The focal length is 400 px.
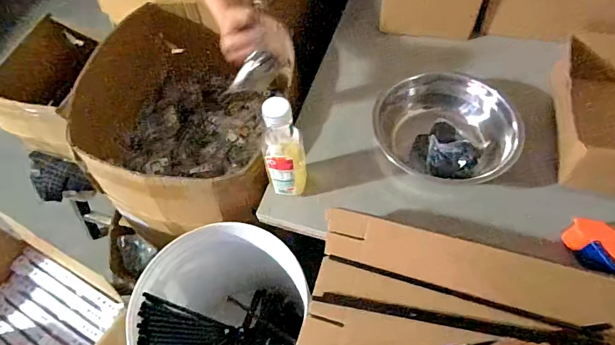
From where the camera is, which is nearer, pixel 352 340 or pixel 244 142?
pixel 352 340

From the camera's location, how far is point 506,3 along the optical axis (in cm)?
108.0

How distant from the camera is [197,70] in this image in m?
1.061

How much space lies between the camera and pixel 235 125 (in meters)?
1.034

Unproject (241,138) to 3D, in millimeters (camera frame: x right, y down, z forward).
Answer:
(-166, -85, 1018)

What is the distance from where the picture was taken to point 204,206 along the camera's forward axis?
76.5 centimetres

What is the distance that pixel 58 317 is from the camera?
2.800 feet

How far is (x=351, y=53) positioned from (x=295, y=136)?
0.375m

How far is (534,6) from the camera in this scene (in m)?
1.022

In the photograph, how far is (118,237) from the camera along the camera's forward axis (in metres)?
1.119

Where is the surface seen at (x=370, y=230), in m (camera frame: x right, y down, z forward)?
(0.098, 0.090, 0.625)

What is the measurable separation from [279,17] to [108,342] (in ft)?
2.518

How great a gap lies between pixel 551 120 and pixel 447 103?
21.9 centimetres

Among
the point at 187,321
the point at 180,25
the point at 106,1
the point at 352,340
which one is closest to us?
the point at 352,340

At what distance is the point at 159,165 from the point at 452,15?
0.732 m

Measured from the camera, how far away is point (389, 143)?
0.727 m

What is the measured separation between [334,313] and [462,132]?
15.90 inches

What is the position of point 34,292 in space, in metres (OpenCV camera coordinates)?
(-0.594, 0.262, 0.878)

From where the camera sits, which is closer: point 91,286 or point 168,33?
point 91,286

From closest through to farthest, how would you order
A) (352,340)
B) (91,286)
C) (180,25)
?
(352,340), (91,286), (180,25)

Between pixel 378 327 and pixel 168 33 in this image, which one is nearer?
pixel 378 327

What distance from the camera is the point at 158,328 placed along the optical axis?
0.693 m

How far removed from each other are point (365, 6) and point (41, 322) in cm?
100.2
